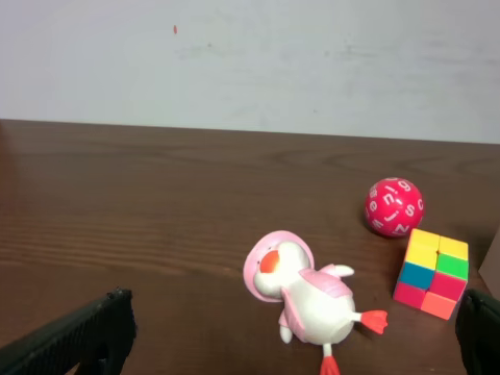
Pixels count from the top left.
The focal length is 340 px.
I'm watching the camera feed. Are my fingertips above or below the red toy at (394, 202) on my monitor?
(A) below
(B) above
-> (A)
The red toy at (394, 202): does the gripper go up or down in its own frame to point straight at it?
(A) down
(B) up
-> (A)
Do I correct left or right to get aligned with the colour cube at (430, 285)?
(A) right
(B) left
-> (A)
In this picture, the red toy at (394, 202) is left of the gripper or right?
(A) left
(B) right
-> (B)
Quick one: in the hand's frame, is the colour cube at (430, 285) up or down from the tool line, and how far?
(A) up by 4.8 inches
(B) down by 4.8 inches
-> (B)
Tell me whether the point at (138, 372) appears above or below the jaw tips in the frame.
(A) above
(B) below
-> (B)
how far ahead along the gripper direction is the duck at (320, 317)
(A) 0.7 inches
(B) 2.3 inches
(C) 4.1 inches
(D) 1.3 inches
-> (C)
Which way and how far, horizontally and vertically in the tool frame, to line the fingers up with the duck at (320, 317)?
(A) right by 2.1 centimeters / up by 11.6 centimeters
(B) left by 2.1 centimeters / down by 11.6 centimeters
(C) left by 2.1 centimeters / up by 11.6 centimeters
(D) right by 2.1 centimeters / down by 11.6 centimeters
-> (D)
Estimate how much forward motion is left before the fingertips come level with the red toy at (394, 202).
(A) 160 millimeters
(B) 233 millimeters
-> (B)
